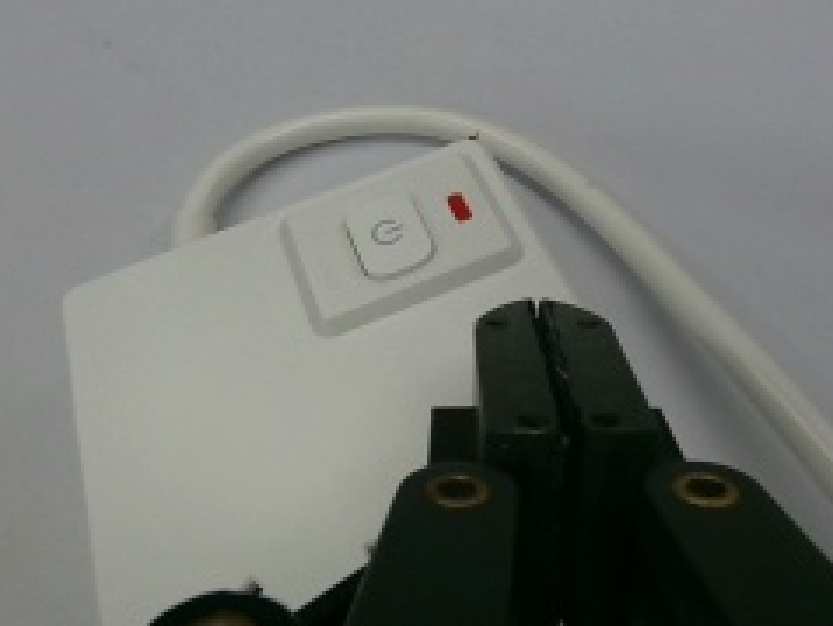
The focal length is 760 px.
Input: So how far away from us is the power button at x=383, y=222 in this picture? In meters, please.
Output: about 0.137 m
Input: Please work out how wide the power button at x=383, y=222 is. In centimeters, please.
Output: about 1.3 cm
